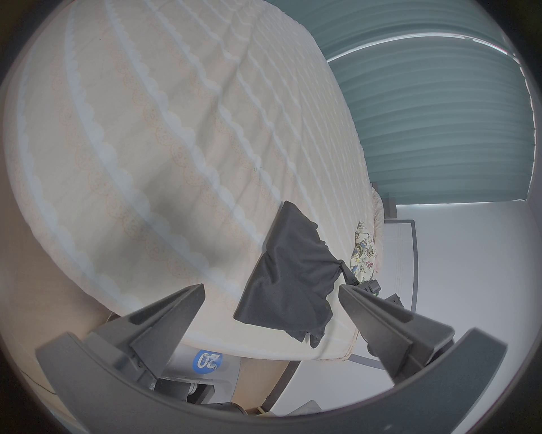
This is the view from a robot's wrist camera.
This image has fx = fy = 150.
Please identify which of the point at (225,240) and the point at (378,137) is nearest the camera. the point at (225,240)
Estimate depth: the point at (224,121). 166 millimeters
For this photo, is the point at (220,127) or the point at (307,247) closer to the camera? the point at (220,127)
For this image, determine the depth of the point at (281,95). 260 millimeters
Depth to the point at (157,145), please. 111 millimeters
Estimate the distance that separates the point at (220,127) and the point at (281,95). 200 millimeters
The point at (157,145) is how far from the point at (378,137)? 1765 millimeters
